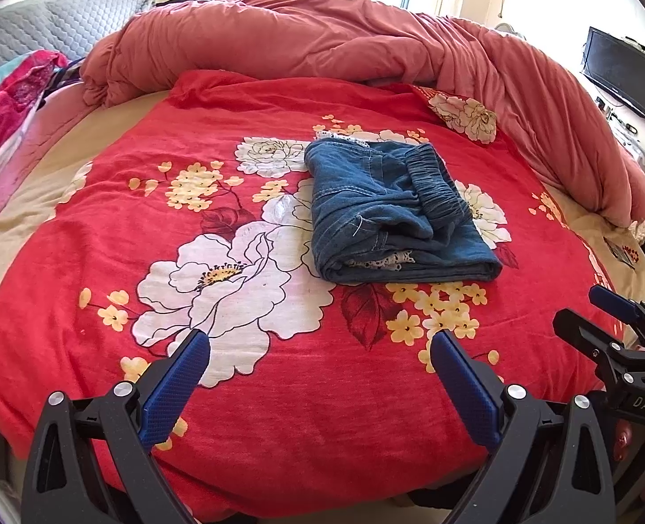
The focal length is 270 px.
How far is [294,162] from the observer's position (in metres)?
0.332

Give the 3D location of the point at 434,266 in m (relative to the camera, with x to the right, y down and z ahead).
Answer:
(0.096, 0.004, 0.222)

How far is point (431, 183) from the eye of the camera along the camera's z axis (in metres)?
0.230

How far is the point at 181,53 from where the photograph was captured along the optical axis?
43.8 centimetres

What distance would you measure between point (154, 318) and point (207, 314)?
1.64 inches

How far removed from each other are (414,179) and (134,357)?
270mm

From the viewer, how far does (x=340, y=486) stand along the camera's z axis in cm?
12.0

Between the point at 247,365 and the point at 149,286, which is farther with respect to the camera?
the point at 149,286

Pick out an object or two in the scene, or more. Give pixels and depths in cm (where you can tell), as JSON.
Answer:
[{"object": "small TV", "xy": [621, 77]}, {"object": "bunched salmon-pink duvet", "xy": [362, 42], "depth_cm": 45.6}, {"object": "red floral blanket", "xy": [274, 397], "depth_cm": 14.5}]

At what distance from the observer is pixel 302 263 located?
21.9cm

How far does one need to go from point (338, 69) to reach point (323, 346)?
0.573 meters

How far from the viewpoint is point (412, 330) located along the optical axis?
0.185 metres

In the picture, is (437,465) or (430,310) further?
(430,310)

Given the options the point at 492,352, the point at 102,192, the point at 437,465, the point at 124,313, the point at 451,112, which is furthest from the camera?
the point at 451,112

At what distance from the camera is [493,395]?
0.213 ft

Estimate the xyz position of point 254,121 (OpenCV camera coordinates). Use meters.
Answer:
(-0.114, -0.237, 0.409)

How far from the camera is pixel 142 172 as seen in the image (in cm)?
27.6

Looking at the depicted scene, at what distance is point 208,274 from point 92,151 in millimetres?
427
